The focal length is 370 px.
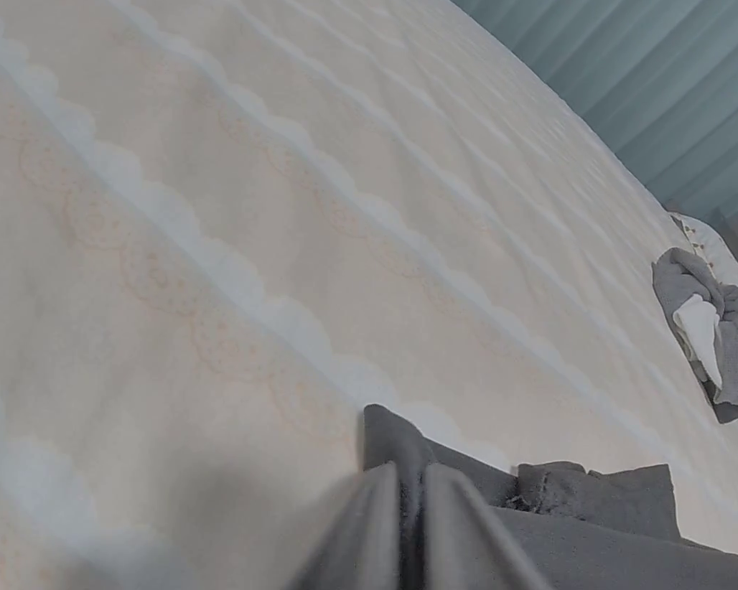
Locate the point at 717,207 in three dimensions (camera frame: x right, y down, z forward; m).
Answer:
(1.522, -0.382, 1.193)

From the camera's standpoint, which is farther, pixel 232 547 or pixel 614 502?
pixel 614 502

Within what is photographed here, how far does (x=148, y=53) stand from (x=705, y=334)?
1.747ft

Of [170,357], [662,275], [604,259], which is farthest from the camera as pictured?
[662,275]

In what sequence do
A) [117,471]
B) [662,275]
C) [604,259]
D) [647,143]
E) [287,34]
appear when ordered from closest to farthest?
[117,471], [287,34], [604,259], [662,275], [647,143]

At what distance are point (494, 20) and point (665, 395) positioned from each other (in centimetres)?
144.0

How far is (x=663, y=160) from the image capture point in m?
1.181

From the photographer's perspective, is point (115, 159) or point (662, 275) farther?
point (662, 275)

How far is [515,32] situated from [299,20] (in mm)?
1313

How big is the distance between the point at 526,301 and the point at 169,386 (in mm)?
177

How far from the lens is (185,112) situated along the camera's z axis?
140 millimetres

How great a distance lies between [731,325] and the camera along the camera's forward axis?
0.979 ft

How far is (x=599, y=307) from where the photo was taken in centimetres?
25.3

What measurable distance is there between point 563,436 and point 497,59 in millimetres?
763

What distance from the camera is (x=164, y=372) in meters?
0.091

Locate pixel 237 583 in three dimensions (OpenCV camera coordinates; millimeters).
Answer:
(-32, 68, 73)

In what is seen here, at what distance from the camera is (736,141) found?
0.985 m

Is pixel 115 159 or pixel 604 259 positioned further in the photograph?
pixel 604 259

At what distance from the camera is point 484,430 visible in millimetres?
135

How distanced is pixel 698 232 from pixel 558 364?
1245 millimetres

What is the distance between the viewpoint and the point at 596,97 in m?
1.152

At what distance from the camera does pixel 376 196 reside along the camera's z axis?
176 millimetres

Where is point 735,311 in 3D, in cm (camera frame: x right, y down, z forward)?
(45.2, 2.4, 33.3)
